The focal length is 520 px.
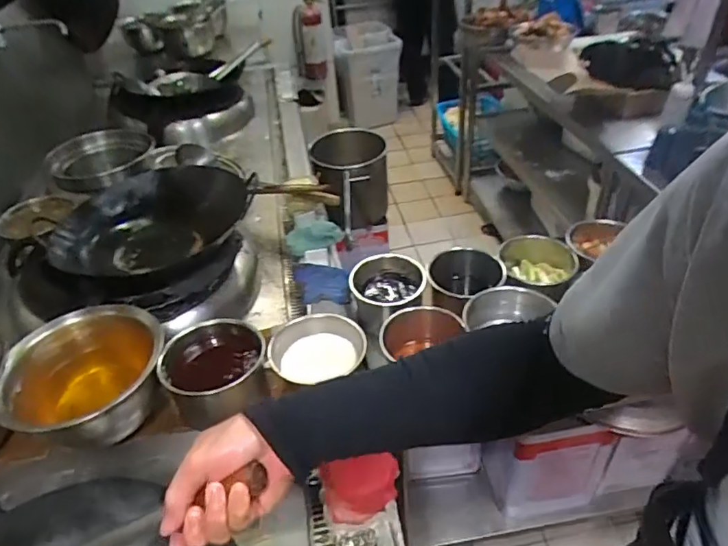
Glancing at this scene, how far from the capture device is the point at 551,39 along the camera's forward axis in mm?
1519

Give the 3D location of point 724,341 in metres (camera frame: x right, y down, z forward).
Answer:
(0.179, 0.034, 0.262)

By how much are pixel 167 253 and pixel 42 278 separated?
29.9 cm

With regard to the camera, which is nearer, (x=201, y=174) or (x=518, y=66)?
(x=201, y=174)

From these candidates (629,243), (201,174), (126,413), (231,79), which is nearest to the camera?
(629,243)

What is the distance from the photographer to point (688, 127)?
1143 millimetres

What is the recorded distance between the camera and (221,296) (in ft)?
3.67

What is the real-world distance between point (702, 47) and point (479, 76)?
1.13 meters

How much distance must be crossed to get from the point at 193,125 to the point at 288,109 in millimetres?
402

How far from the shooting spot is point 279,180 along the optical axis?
6.133 feet

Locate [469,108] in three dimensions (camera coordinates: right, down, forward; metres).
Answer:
(0.483, -0.757, 2.382)

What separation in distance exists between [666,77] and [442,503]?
1261mm

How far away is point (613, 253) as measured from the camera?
13.97 inches

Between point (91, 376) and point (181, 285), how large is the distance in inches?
9.77

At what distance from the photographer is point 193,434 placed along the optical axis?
86.3 cm

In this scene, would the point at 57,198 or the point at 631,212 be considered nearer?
the point at 631,212

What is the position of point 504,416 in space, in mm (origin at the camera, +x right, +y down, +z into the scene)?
(124, 127, 460)

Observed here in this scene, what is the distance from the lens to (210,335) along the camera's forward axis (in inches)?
36.09

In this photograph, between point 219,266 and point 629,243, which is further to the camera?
point 219,266

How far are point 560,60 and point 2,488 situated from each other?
1672 millimetres

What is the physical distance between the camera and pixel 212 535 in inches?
16.73

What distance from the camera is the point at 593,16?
1741 mm

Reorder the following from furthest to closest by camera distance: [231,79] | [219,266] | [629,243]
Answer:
1. [231,79]
2. [219,266]
3. [629,243]
